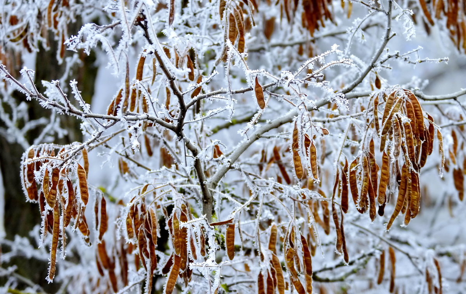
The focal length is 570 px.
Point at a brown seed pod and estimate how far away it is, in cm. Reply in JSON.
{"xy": [54, 242], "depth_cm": 76.4}
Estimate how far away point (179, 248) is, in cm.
84.9
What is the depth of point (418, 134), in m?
0.819
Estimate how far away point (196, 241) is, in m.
0.872
